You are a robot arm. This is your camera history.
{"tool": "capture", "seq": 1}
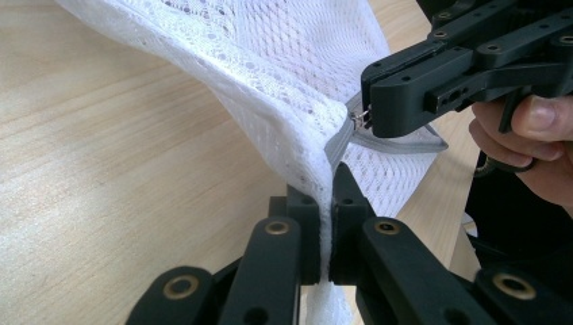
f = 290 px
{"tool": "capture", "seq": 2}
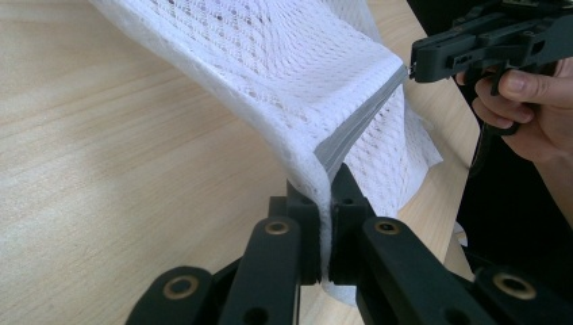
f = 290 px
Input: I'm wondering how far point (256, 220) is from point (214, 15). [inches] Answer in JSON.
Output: {"estimate_in": 4.6}
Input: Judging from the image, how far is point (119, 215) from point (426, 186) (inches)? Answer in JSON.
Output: {"estimate_in": 11.3}
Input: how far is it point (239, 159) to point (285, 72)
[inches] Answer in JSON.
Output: {"estimate_in": 2.8}
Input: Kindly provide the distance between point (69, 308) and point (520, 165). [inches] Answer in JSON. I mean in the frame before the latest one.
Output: {"estimate_in": 9.0}
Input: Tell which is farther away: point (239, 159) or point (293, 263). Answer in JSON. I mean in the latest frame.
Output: {"estimate": "point (239, 159)"}
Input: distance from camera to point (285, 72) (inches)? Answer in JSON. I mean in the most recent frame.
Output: {"estimate_in": 7.5}
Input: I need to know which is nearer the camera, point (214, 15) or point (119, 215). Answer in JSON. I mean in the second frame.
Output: {"estimate": "point (119, 215)"}
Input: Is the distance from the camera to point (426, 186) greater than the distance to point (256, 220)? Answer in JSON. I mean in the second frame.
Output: {"estimate": true}
